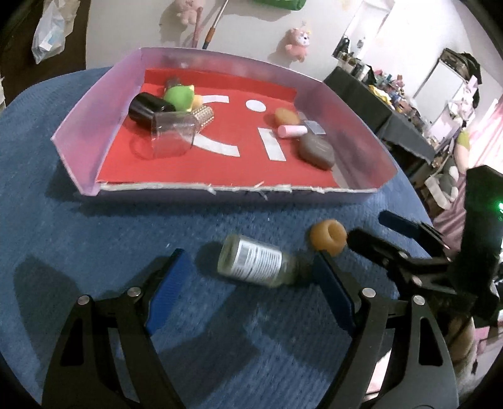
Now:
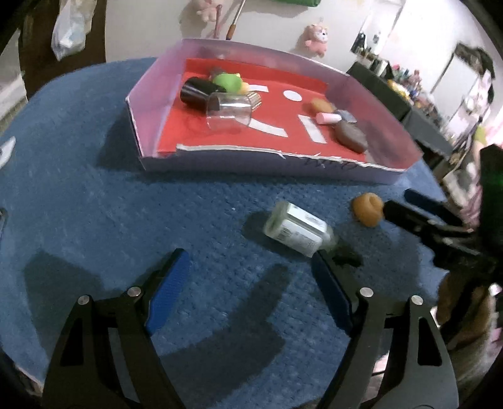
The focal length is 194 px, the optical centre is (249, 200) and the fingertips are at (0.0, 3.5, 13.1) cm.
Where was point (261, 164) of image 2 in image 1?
[194, 197]
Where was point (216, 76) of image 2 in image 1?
[168, 90]
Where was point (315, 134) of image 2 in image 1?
[274, 150]
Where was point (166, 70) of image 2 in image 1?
[119, 83]
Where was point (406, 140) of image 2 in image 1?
[381, 153]
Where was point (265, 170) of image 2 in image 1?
[203, 200]
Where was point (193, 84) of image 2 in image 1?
[142, 100]
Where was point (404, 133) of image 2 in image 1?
[380, 145]
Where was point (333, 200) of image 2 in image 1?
[285, 230]
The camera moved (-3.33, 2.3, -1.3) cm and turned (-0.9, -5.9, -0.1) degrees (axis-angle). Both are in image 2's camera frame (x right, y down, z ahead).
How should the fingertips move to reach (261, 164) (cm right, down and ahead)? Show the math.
In image 1: (194, 197)
Lens distortion: small
With the camera's turn undone = (194, 197) rotated by (0.9, 5.9, 0.1) degrees = (215, 194)
Disparity in x = 215 − 261 = -46 px
Pixels from centre = 215 − 249 = -34 px
Depth = (focal length × move right − pixels from centre × move ahead) / disparity = (194 × (-3.33) − (-34) × (-1.3)) / (-46) = (-646.02 − 44.2) / (-46) = -690.22 / (-46) = 15.0 cm
Right of the camera = (x − centre x) × depth / focal length = (261 − 249) × 15.0 / 194 = 0.9 cm
Down from the camera = (y − centre y) × depth / focal length = (164 − 200) × 15.0 / 194 = -2.8 cm
Offset = (right, down, depth) − fingertips = (0.9, -2.8, 15.0) − (0.0, 3.5, 13.1) = (0.9, -6.3, 1.9) cm
Between the fingers? no
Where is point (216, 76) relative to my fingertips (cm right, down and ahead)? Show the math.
In image 1: (168, 90)
Lens distortion: too large to triangulate
Estimated depth ≈ 20.2 cm
Right of the camera ≈ -4.0 cm
Down from the camera ≈ -15.3 cm
Offset = (right, down, depth) − fingertips = (-4.0, -15.3, 20.2) − (0.0, 3.5, 13.1) = (-4.0, -18.8, 7.1) cm
Between the fingers? no
